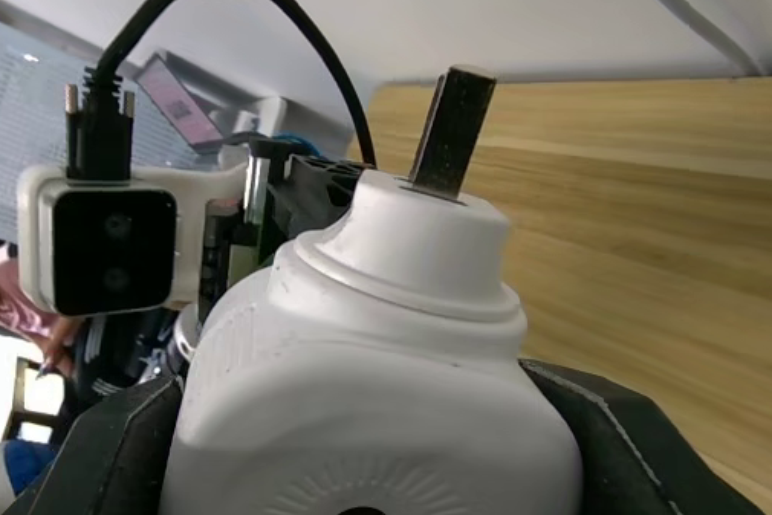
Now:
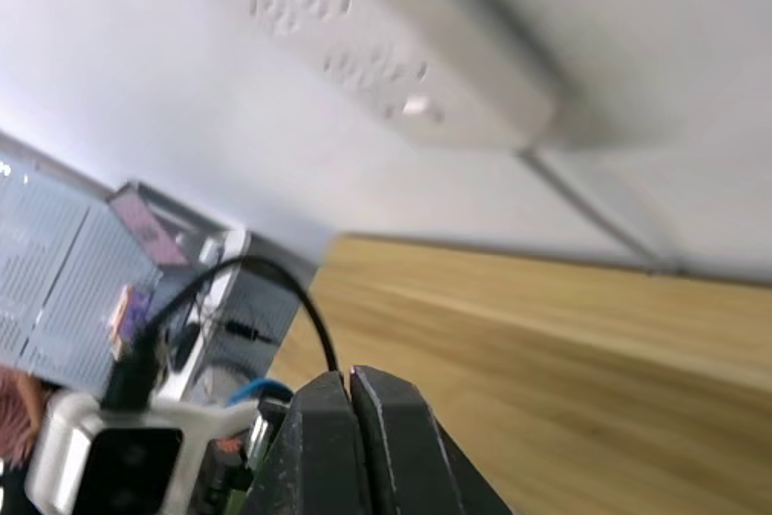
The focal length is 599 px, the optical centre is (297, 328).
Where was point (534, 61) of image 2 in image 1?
out of view
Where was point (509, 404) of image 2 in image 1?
[566, 239]
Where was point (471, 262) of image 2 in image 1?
[526, 94]
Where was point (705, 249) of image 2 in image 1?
out of view
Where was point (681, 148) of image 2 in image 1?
out of view
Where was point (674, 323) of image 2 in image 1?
[762, 129]
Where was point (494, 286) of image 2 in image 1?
[551, 117]
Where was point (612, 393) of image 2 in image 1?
[682, 215]
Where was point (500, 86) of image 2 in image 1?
out of view
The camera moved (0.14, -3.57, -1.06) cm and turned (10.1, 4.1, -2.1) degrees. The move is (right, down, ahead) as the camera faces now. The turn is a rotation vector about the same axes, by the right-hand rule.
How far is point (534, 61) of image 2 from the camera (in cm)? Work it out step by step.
Same point in image 1: out of view, so can't triangulate
Depth ≈ 22.9 cm
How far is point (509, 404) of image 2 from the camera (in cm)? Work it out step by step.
Same point in image 1: (566, 239)
Lens distortion: small
With the camera's turn undone = (566, 239) rotated by (-10.1, -4.1, 2.1) degrees = (515, 355)
Shift in y = 355 - 404 = -49 px
Pixels from centre = 355 - 328 = 27 px
Depth = (focal length × move down - pixels from centre × move ahead) / shift = (599 × (-3.57) - 27 × (-1.06)) / (-49) = (-2138.43 - (-28.62)) / (-49) = -2109.81 / (-49) = 43.1 cm
